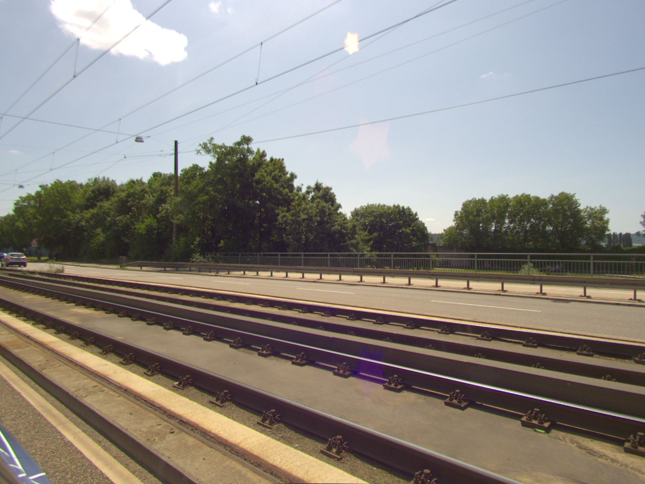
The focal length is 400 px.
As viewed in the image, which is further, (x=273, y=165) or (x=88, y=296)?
(x=273, y=165)

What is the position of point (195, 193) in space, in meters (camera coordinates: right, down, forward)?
(-11.97, -4.42, 37.87)

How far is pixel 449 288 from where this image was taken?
56.1ft

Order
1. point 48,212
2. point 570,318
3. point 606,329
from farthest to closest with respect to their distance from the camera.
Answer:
point 48,212
point 570,318
point 606,329

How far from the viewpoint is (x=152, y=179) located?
62.9 m

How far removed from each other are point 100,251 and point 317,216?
3596 centimetres

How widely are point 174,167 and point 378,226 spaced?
44202 mm

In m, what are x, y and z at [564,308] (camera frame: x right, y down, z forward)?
(6.92, 1.84, 11.49)

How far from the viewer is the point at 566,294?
14.5 m

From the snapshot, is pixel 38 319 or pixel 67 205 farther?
pixel 67 205

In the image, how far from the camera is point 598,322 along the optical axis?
8.87 m

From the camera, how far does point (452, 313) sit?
9892 mm

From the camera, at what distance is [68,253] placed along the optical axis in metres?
78.9

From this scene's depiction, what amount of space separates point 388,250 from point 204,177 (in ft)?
138

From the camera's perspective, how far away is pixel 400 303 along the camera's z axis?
479 inches

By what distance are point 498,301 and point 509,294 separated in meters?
1.76

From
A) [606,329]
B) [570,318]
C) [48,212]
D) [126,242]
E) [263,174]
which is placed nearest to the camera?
[606,329]

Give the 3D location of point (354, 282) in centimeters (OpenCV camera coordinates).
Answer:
(168, 202, 2074)

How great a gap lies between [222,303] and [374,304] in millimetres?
4367

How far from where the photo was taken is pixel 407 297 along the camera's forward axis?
46.6 ft

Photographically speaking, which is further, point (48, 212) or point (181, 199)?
point (48, 212)

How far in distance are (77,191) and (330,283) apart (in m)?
73.5

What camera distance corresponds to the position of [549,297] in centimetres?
1391
